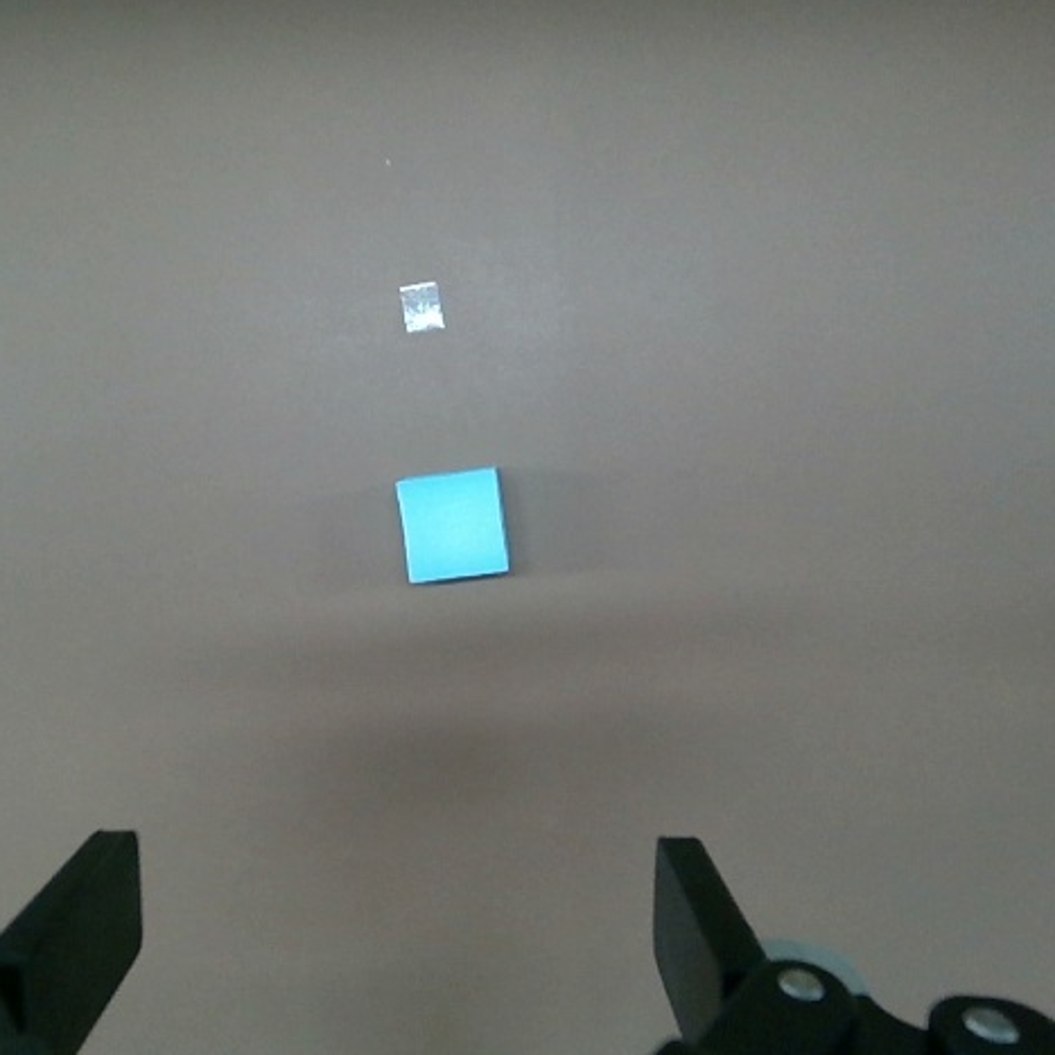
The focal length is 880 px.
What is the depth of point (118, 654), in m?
0.594
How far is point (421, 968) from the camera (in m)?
0.615
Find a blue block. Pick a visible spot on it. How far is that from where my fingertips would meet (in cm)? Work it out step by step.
Where the fingertips would meet: at (401, 853), depth ≈ 16.4 cm
Blue block: at (452, 513), depth ≈ 54.3 cm
Forward = object depth − fingertip depth = 54.3 − 16.4 = 37.9 cm
Right of the fingertips ≈ 0.8 cm
Down from the fingertips ≈ -6.8 cm
Distance = √(forward² + right² + down²) = √(37.9² + 0.8² + (-6.8)²) = 38.5 cm
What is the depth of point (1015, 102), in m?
0.526
